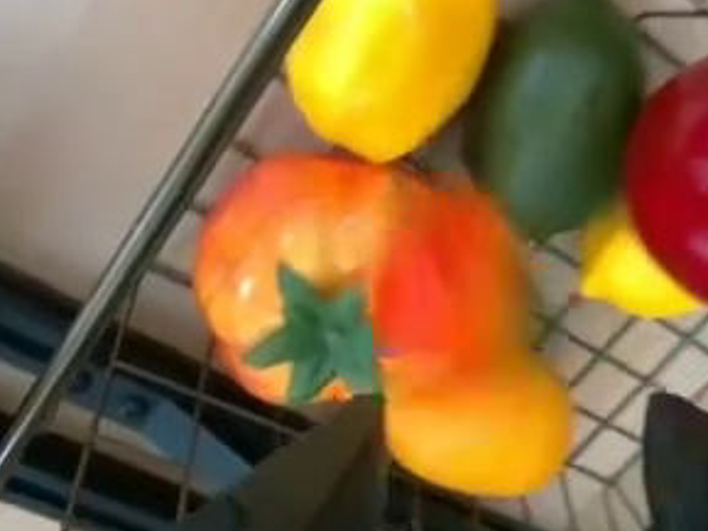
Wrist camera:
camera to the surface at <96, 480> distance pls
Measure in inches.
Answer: approximately 12 inches
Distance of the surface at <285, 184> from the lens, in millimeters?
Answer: approximately 212 millimeters
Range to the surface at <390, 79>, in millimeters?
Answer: approximately 193 millimeters
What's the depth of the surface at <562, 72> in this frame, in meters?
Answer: approximately 0.21 meters
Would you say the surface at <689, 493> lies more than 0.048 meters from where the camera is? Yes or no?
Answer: yes
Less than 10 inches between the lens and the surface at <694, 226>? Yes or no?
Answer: yes
